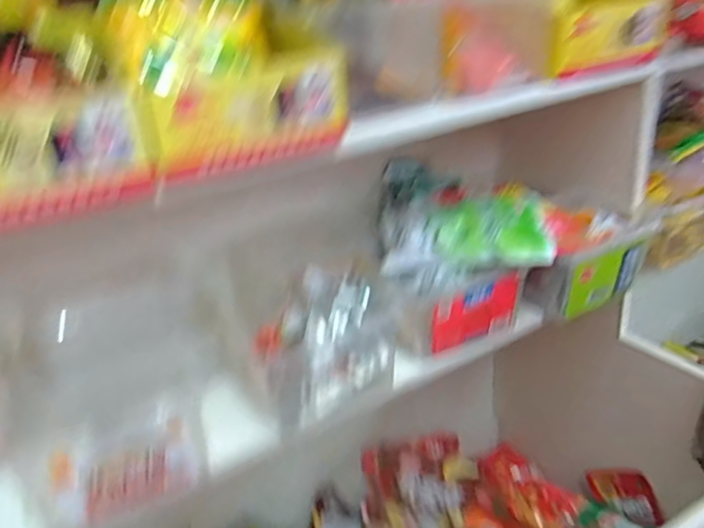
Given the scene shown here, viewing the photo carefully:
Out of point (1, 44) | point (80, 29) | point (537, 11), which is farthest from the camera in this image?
point (537, 11)

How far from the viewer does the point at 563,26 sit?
0.68 m

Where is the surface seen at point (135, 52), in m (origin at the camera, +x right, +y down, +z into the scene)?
(-0.216, -0.211, 0.543)

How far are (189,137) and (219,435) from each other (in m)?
0.41

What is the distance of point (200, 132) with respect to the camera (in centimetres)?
47.7

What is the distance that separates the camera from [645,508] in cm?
102.1

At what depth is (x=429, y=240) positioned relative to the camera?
2.438ft

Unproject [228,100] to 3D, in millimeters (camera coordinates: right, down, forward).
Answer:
(-108, -143, 478)

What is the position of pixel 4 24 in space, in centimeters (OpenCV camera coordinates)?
(-35.5, -24.5, 55.1)

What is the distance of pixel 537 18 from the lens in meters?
0.68

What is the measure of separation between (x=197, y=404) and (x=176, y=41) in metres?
0.45

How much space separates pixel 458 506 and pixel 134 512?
2.180 ft

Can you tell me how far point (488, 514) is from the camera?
1.03 meters

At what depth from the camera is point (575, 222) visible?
80.4cm

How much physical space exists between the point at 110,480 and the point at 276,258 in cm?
45.1

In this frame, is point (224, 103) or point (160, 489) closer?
point (224, 103)

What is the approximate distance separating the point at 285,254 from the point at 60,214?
1.670 ft

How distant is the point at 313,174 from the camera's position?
0.92 metres

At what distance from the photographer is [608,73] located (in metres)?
0.72

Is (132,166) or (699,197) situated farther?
(699,197)

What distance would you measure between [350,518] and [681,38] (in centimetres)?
100.7

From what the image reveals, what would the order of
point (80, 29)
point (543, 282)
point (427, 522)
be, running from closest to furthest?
point (80, 29) → point (543, 282) → point (427, 522)

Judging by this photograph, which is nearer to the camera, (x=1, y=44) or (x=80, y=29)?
(x=1, y=44)
